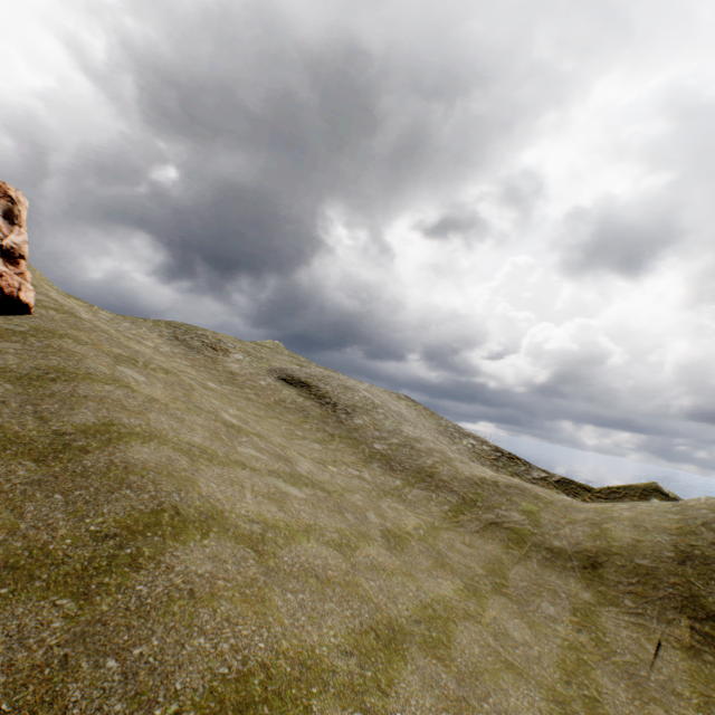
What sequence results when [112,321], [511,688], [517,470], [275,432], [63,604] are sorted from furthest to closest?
[517,470] > [112,321] > [275,432] > [511,688] > [63,604]

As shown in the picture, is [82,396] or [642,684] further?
[642,684]

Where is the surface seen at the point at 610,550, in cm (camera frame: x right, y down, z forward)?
(1113, 847, 1572)

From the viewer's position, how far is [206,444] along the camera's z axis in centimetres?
1079

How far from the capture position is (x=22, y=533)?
5375mm

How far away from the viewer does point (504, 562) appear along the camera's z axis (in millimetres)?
14758

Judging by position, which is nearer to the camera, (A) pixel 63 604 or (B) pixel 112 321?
(A) pixel 63 604

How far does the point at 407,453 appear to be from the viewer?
2422 cm

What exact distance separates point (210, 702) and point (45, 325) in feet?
42.3

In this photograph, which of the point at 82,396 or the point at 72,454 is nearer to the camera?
the point at 72,454

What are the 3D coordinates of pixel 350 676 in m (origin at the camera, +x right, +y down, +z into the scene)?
(-0.12, 5.18, 5.81)

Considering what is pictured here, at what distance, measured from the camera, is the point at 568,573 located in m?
14.9

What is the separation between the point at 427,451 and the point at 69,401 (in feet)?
69.7

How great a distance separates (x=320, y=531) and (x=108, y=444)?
575 centimetres

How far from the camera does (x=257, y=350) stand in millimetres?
50344

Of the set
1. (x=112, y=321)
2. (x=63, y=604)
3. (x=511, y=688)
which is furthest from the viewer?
(x=112, y=321)

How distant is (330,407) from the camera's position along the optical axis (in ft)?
96.6

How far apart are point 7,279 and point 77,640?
41.0 ft

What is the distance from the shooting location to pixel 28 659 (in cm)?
407

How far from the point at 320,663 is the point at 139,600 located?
292cm

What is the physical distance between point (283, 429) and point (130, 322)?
23865 mm

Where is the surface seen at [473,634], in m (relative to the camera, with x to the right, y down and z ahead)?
(3.02, 7.22, 9.34)

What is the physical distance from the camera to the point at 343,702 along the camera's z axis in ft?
17.4
